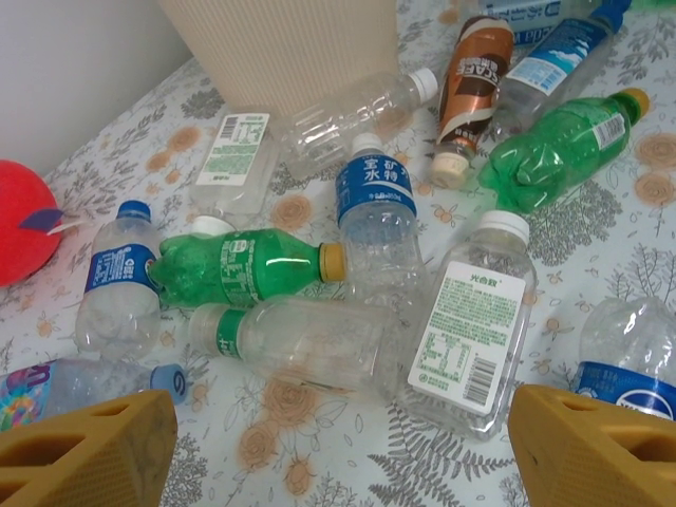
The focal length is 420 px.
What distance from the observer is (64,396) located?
318mm

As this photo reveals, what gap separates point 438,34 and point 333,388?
1.403 ft

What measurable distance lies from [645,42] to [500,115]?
0.19m

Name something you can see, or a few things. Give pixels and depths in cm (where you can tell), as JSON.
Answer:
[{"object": "white-green label", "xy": [470, 322], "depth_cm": 27.4}, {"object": "clear bottle", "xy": [301, 338]}, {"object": "brown bottle", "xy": [475, 85], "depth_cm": 36.1}]

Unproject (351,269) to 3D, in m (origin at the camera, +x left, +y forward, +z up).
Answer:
(-0.013, 0.304, -0.012)

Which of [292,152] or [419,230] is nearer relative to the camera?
[419,230]

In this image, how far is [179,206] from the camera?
44.6cm

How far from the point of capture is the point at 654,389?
0.701 ft

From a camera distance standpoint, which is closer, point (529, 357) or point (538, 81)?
point (529, 357)

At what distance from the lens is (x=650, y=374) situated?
0.712 feet

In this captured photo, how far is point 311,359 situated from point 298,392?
64 mm

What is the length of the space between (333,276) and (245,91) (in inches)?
8.68

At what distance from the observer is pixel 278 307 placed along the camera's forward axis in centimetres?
29.3

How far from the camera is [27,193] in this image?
1.337ft

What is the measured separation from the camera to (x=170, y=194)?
458mm

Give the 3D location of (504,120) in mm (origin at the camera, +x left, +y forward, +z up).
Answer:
(-149, 361, 116)

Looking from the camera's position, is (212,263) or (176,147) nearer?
(212,263)

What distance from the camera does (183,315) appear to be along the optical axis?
1.238 feet
